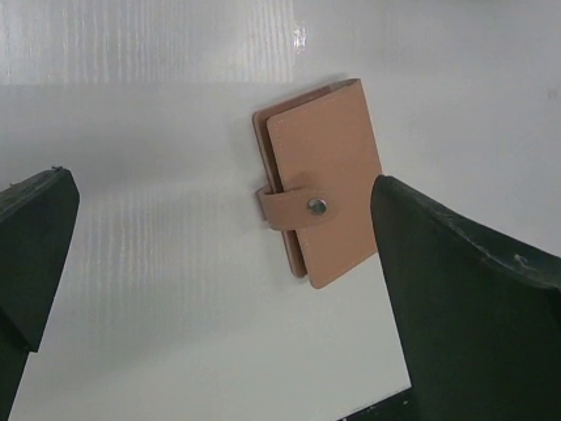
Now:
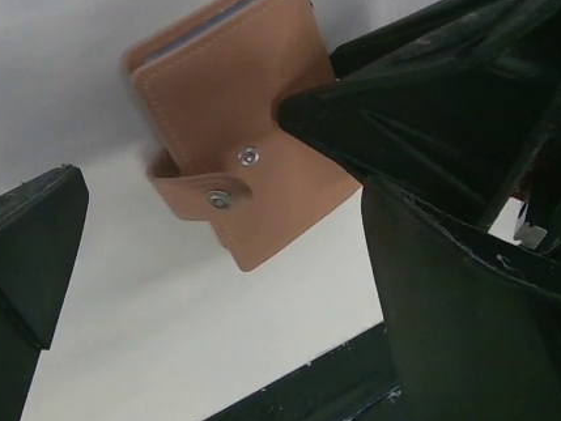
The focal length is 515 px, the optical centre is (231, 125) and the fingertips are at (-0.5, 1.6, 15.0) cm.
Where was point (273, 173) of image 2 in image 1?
[346, 202]
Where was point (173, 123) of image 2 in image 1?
[286, 155]
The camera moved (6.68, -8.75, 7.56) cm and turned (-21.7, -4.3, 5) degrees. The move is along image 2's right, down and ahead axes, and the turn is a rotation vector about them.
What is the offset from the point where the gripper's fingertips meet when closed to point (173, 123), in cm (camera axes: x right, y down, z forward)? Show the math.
In image 1: (286, 155)
Lens distortion: small
With the camera's turn undone = (286, 155) rotated by (21.7, 4.3, -5) degrees = (324, -54)
Parallax in y = -54 - 123 = -177 px
Pixels from centre = -54 - 125 = -179 px
Depth = (focal length · move down - pixels from centre · move ahead) / parallax = (515 · (-8.75) - (-179) · 7.56) / (-177) = (-4506.25 - (-1353.24)) / (-177) = -3153.01 / (-177) = 17.8 cm
Right of the camera = (x - centre x) · depth / focal length = (173 - 231) · 17.8 / 515 = -2.0 cm
Down from the camera = (y - centre y) · depth / focal length = (123 - 125) · 17.8 / 515 = -0.1 cm
From the fingertips = (right, down, depth) - fingertips = (-2.0, -0.1, 17.8) - (-0.5, 1.6, 15.0) = (-1.5, -1.7, 2.8) cm
Between the fingers? no
